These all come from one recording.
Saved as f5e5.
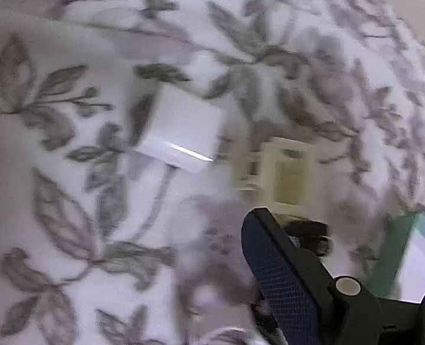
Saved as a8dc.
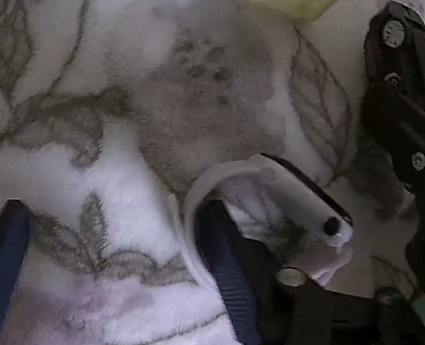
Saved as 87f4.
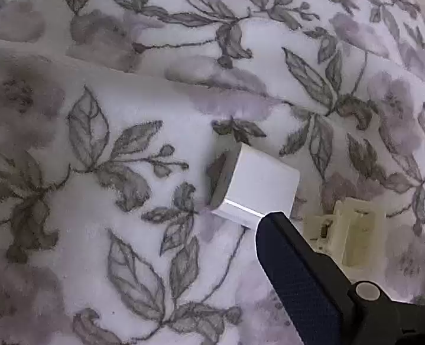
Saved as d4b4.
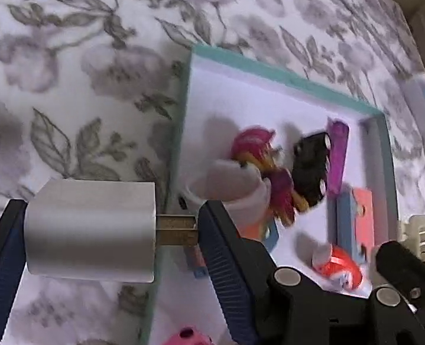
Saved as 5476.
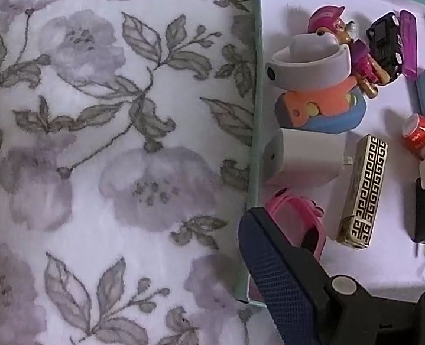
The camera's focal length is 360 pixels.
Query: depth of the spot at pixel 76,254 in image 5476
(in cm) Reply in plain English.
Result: Around 21.3 cm.
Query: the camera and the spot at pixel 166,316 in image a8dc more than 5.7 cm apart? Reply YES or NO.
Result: YES
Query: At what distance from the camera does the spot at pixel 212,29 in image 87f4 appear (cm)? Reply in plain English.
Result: Somewhere near 25.0 cm.
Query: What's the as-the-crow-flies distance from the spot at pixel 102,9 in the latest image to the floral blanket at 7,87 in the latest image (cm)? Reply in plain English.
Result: That's roughly 10.3 cm.
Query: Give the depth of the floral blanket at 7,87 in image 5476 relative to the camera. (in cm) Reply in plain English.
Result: Roughly 23.4 cm from the viewpoint.
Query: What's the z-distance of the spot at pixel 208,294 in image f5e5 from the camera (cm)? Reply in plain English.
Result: It's about 21.6 cm away.
